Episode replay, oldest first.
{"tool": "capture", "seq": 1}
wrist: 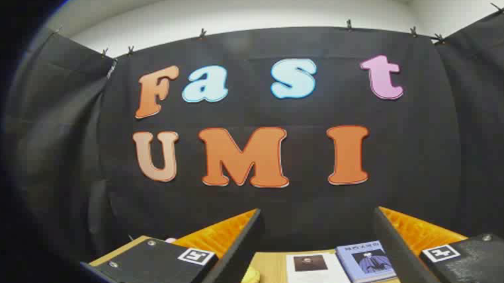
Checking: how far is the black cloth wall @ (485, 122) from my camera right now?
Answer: Somewhere near 40.0 centimeters.
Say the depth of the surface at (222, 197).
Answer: The depth is 73.3 centimeters.
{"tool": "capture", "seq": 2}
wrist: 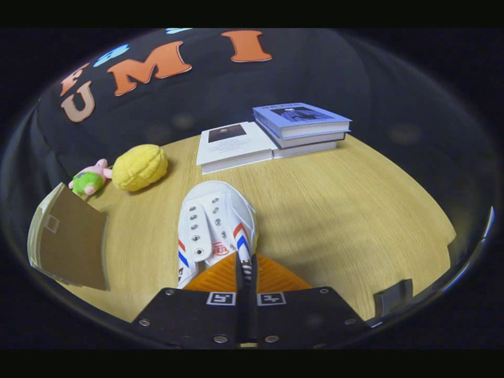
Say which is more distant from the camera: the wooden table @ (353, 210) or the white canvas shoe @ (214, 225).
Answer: The wooden table is farther.
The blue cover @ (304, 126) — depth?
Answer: The depth is 28.8 centimeters.
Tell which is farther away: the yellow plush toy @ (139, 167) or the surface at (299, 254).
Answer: The yellow plush toy @ (139, 167), it's more distant.
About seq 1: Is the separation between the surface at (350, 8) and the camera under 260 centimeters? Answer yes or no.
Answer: Yes.
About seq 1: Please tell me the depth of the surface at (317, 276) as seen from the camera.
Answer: Approximately 44.8 centimeters.
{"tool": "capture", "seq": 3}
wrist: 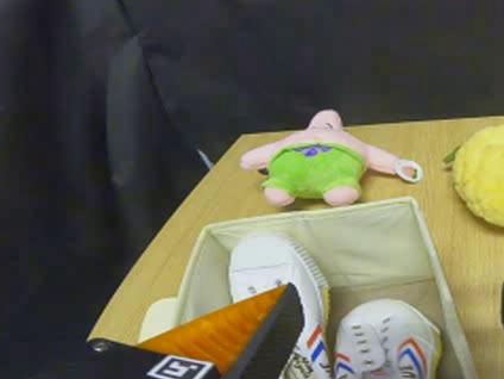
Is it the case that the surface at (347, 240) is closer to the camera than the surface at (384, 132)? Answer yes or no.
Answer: Yes.
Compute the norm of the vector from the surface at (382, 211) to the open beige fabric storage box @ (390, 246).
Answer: That's roughly 3.9 centimeters.
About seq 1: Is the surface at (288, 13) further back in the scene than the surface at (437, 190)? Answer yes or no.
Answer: Yes.
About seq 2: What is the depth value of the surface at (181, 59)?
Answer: About 37.3 centimeters from the camera.
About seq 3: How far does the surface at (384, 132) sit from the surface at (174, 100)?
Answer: Looks like 47.4 centimeters.
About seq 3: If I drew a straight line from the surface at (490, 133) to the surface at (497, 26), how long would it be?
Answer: They're about 24.5 centimeters apart.
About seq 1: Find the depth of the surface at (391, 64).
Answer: Its depth is about 64.8 centimeters.
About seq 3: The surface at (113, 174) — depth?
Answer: 77.9 centimeters.
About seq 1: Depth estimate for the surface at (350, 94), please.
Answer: Around 67.6 centimeters.
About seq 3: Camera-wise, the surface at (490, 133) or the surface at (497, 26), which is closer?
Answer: The nearer one is the surface at (490, 133).
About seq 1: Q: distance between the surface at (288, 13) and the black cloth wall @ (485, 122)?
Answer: 133.8 centimeters or so.
